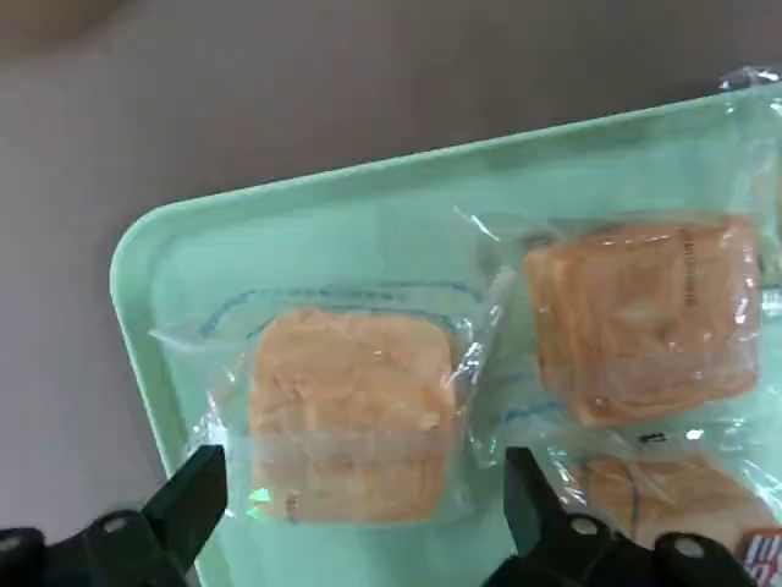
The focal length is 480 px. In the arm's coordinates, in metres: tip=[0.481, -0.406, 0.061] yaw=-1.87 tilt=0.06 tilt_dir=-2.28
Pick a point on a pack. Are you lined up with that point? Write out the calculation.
Pack: at (348, 416)
Where the gripper would land: (368, 431)
Offset right in the picture ≈ -0.007 m
Offset up in the picture ≈ 0.005 m
Picture right, in the arm's axes = (cos(yaw), sin(yaw)) = (cos(-1.87), sin(-1.87)) = (-0.295, -0.956)
Picture up, in the arm's axes = (-sin(yaw), cos(yaw)) = (0.956, -0.295)
Move = offset right × picture right + offset up × picture up = -0.007 × (-0.295, -0.956) + 0.005 × (0.956, -0.295) = (0.007, 0.005) m
Target = tip + move = (0.481, -0.406) + (0.007, 0.005) = (0.488, -0.401) m
Distance to move = √(0.007² + 0.005²) = 0.009 m
Lined up (within 0.02 m)? 0.009 < 0.02, so yes
